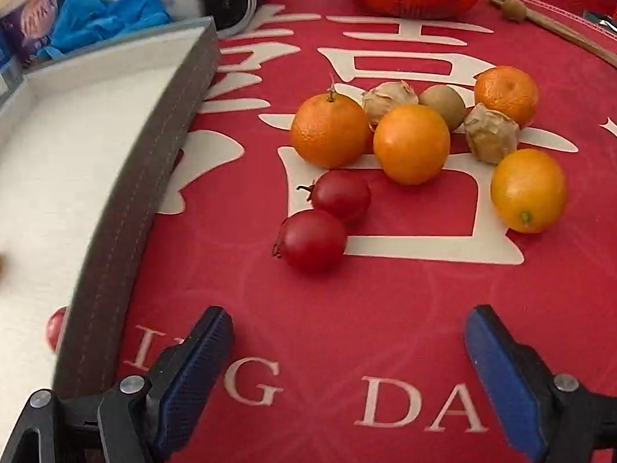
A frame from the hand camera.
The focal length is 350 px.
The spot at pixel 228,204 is 0.0 cm above the table.
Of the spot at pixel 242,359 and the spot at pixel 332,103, the spot at pixel 332,103 is higher.
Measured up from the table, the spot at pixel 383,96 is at 2.4 cm.
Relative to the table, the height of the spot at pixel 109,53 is 3.4 cm.
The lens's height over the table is 11.9 cm.
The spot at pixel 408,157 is 2.2 cm above the table.
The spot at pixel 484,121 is 2.3 cm above the table.
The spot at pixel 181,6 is 3.6 cm above the table.
